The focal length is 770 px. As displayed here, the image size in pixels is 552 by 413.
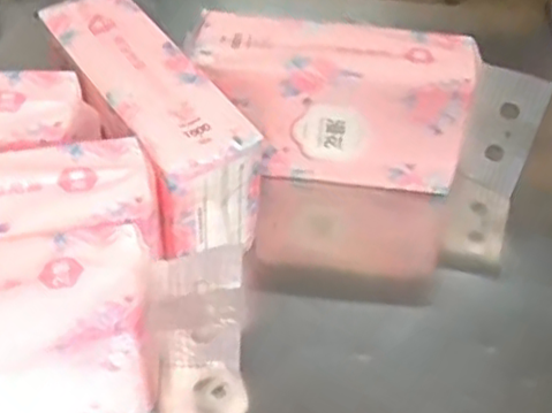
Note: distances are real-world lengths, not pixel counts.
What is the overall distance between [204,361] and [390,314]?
0.160 m

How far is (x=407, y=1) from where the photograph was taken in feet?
3.477

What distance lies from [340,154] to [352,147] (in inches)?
0.54

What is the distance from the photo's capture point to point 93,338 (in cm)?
49.1

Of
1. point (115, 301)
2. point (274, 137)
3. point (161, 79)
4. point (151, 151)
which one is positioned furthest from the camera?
point (274, 137)

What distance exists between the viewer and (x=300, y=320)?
2.062 ft

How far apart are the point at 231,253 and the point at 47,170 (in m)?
0.152

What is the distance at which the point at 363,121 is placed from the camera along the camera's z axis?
0.692 meters

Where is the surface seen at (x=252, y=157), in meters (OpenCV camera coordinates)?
(-0.018, -0.039, 0.614)

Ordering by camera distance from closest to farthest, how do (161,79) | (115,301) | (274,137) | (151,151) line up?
1. (115,301)
2. (151,151)
3. (161,79)
4. (274,137)

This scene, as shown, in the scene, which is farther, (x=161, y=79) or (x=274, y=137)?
(x=274, y=137)

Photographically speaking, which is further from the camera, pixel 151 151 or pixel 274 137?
pixel 274 137

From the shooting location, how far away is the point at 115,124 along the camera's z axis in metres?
0.628

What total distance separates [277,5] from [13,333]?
66.9 cm

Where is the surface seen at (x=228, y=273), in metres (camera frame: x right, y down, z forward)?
(-0.033, 0.047, 0.549)

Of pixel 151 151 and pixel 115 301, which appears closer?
pixel 115 301

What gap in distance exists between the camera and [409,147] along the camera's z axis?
71.1 cm

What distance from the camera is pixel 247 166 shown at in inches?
24.13

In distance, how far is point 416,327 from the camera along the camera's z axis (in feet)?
2.113

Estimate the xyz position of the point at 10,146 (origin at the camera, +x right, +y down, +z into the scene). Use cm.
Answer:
(-19.8, -4.5, 58.3)

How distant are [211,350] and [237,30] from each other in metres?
0.290

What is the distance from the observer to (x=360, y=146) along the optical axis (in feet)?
2.345

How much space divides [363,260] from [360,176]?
0.363 ft
